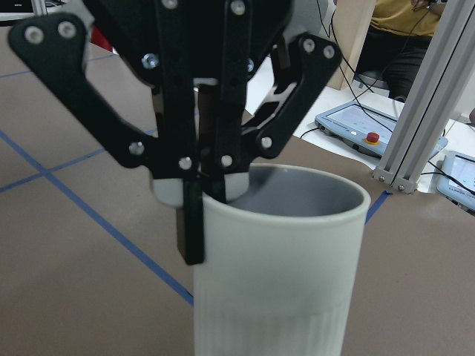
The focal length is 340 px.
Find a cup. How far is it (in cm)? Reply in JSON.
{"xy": [274, 279], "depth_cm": 14.8}
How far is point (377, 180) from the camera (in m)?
0.579
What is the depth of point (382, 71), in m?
1.474
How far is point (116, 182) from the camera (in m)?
0.510
